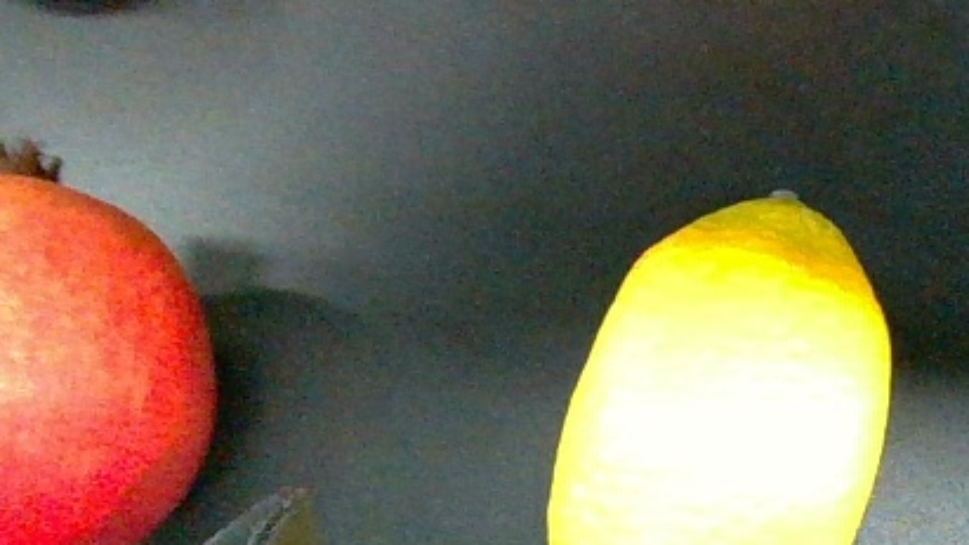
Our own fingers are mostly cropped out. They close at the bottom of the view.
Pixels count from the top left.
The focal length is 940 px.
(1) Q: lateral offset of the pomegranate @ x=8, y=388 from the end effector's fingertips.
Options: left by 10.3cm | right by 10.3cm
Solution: left by 10.3cm
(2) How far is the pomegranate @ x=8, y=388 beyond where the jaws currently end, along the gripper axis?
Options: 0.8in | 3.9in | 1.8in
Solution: 1.8in
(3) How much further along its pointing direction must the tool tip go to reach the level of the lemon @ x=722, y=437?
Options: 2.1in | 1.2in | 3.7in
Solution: 1.2in
